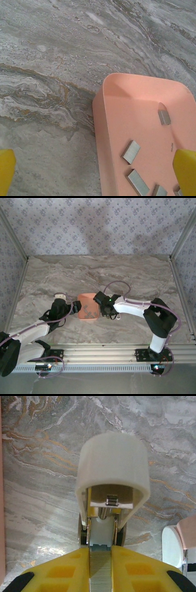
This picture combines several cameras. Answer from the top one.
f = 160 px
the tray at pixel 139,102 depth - 0.222 meters
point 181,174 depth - 0.086 meters
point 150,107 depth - 0.228 meters
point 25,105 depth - 0.160 meters
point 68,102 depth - 0.181 meters
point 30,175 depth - 0.138 meters
